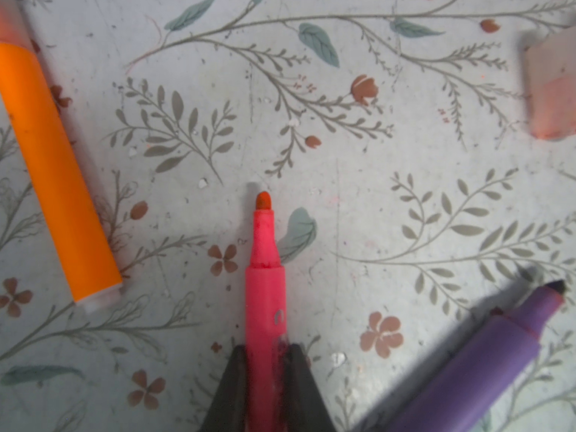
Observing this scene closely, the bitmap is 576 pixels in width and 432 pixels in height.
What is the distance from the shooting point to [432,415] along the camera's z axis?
0.09 m

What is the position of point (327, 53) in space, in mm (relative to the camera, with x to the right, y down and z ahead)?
(16, -65, 110)

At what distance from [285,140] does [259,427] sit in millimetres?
97

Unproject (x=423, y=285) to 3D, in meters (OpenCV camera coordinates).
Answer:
(0.053, 0.026, 0.107)

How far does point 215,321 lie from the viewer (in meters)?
0.10

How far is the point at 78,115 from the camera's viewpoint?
0.320 ft

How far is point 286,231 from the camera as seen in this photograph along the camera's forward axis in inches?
4.05

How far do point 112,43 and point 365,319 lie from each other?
0.15 metres

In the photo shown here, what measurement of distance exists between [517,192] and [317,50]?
0.326 feet

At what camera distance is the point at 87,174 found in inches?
3.78

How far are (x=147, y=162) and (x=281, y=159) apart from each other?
2.15 inches

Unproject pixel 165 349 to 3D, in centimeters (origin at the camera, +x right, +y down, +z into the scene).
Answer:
(-4.8, 4.8, 9.5)

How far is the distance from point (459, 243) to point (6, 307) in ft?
0.59

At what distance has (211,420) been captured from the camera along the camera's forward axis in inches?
2.36

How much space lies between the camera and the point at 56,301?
0.300ft

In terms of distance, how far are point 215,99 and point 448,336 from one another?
12.9 centimetres

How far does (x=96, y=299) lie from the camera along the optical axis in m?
0.09

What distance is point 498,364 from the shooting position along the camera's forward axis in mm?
95
